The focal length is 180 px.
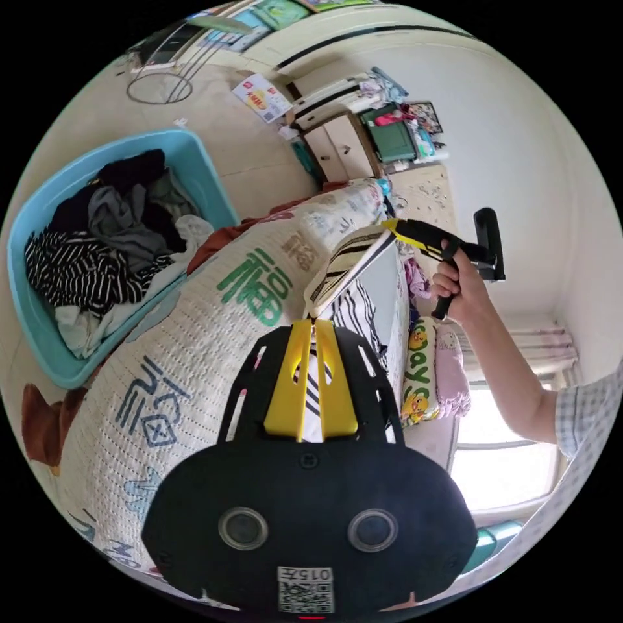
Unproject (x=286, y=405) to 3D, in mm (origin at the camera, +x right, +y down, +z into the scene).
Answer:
(-11, 36, 69)

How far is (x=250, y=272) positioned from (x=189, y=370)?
0.12 m

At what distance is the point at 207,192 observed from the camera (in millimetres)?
319

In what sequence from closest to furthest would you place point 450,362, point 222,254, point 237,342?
point 237,342, point 222,254, point 450,362

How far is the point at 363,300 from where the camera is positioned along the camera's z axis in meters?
0.43

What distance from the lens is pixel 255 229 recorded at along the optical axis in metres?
0.26

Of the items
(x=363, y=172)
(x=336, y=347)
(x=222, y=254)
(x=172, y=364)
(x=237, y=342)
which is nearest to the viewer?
(x=336, y=347)

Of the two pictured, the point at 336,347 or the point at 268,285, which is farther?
the point at 268,285

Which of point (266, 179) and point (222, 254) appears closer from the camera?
point (222, 254)

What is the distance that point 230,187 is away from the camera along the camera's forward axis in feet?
1.88

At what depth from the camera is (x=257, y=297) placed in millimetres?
200

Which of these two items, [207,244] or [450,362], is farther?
[450,362]

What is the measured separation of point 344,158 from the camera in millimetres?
853

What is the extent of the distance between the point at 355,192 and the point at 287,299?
0.59 metres

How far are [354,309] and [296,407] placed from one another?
32.6 centimetres

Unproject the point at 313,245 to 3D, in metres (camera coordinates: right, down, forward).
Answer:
(-0.001, -0.128, 0.308)

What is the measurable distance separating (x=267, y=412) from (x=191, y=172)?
0.52 metres

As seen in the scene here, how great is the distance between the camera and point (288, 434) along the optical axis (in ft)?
0.20

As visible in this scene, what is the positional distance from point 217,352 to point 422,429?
6.040 feet

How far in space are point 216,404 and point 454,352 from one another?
1544 millimetres

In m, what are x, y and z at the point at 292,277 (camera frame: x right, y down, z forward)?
(-0.029, -0.056, 0.250)

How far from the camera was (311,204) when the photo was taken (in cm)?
36.1

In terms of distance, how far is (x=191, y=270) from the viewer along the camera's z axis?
26.5 centimetres
